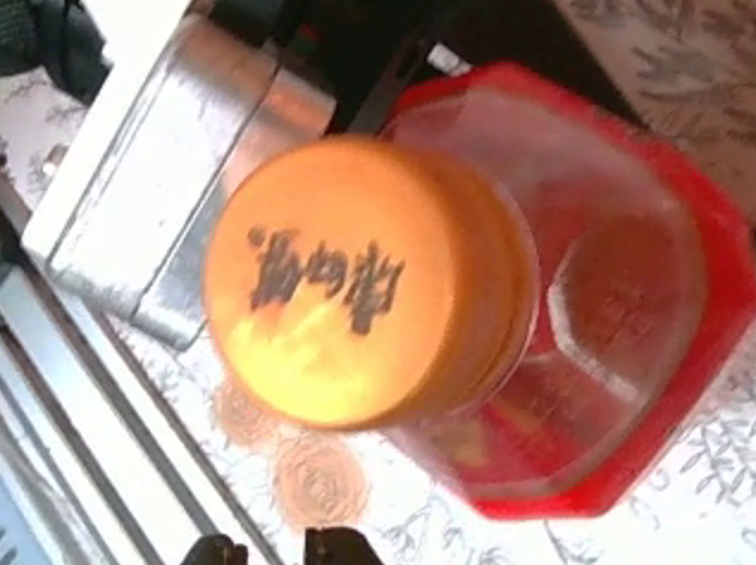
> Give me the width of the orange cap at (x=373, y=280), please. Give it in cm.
Looks like 3.3 centimetres.
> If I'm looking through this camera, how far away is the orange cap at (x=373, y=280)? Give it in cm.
I'd say 8.5 centimetres.
